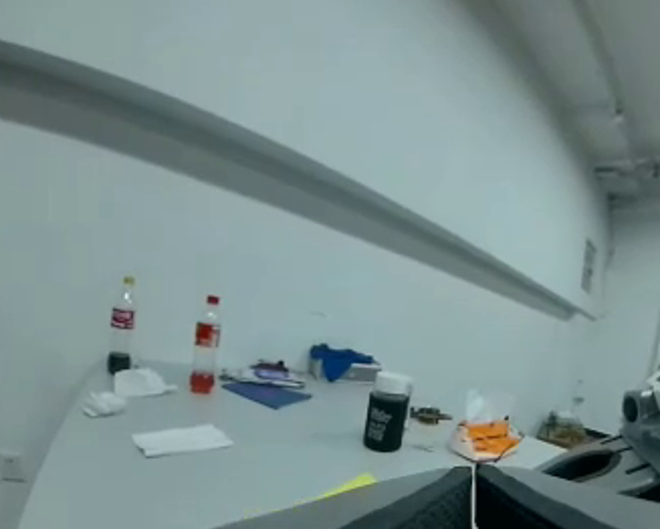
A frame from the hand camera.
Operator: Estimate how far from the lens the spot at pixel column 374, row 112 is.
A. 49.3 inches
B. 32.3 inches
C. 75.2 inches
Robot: A
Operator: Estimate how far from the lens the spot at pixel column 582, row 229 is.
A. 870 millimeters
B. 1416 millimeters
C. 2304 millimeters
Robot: C
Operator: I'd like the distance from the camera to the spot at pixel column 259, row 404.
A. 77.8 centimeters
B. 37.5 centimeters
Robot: A
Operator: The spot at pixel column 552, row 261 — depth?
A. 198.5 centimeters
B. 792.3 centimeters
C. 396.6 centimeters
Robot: A
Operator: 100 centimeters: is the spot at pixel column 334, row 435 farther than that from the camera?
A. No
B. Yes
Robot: A
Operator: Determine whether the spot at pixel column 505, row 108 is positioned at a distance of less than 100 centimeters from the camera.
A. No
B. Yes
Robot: A
